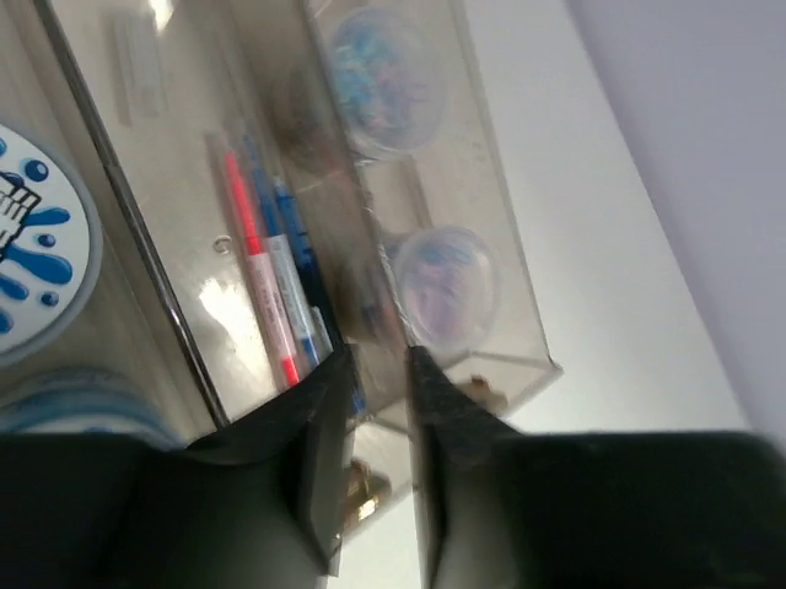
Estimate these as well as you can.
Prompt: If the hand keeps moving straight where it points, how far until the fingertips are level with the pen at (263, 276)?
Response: 0.062 meters in the pointing direction.

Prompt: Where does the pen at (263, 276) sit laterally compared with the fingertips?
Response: 0.053 meters to the left, approximately.

